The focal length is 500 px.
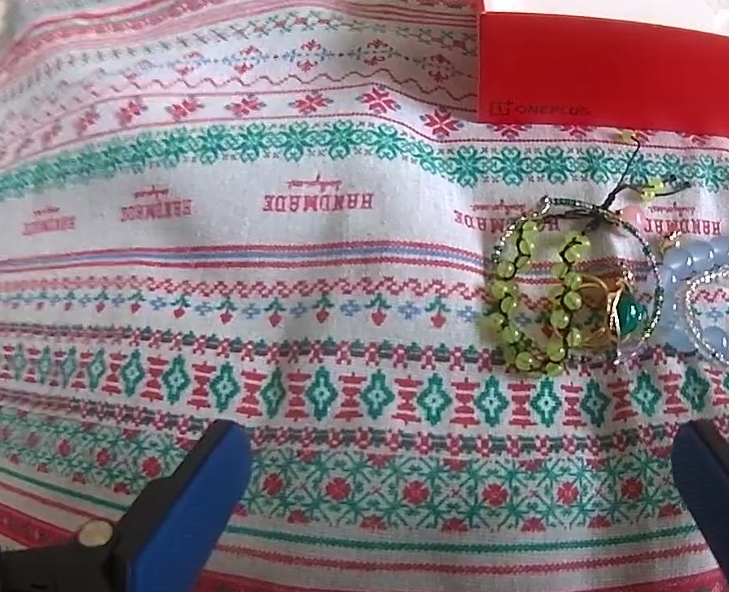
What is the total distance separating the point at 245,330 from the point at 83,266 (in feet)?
0.28

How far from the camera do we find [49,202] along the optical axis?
20.5cm

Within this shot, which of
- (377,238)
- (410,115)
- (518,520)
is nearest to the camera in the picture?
(518,520)

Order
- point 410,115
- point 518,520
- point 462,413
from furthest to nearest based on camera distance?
1. point 410,115
2. point 462,413
3. point 518,520

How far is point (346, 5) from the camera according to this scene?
22.6 centimetres

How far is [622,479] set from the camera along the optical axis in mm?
127

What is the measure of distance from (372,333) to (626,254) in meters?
0.09

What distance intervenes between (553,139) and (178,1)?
23.3cm

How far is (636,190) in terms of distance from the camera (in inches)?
6.43

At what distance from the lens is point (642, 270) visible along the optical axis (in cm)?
15.7

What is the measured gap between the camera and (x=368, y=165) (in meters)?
0.18

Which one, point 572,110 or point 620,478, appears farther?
point 572,110

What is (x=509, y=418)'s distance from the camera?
0.14 metres

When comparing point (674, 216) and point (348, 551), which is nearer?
point (348, 551)

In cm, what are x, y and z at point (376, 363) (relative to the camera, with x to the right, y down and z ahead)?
(0.3, 2.1, 15.6)

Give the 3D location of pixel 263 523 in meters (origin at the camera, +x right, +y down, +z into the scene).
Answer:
(-0.032, 0.066, 0.135)

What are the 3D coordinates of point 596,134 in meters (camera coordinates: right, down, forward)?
(0.093, -0.067, 0.181)

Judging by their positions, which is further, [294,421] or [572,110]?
[572,110]

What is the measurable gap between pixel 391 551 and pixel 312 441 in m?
0.04

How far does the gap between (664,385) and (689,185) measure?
84 mm

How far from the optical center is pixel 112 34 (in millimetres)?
247

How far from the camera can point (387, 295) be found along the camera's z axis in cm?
16.2

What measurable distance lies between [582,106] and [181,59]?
184mm
